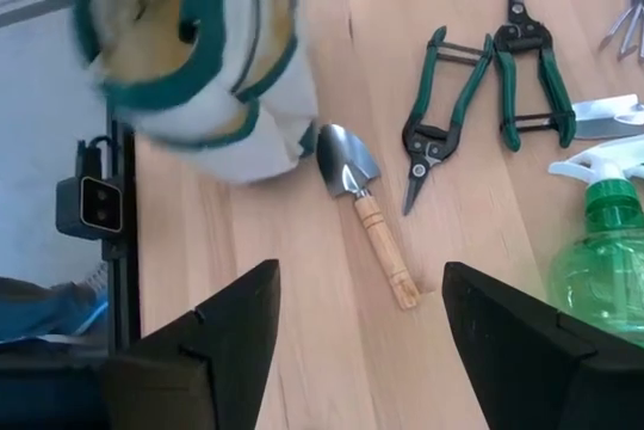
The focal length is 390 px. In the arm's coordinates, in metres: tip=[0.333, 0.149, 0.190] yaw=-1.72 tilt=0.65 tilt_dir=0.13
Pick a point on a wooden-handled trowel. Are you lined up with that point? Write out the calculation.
Wooden-handled trowel: at (366, 209)
Where the gripper would land, going straight down: (397, 303)
Error right in the picture ≈ -0.021 m
Error up in the picture ≈ 0.074 m
Picture right, in the arm's axes = (cos(yaw), sin(yaw)) = (cos(-1.72), sin(-1.72)) = (-0.149, -0.989)
Picture up, in the arm's axes = (-sin(yaw), cos(yaw)) = (0.989, -0.149)
Move = error right · picture right + error up · picture up = -0.021 · (-0.149, -0.989) + 0.074 · (0.989, -0.149) = (0.076, 0.010) m
New position = tip + move = (0.333, 0.149) + (0.076, 0.010) = (0.409, 0.159) m
Length of the move = √(0.076² + 0.010²) = 0.077 m
Lined up (within 0.02 m)? 0.077 ≥ 0.02, so no
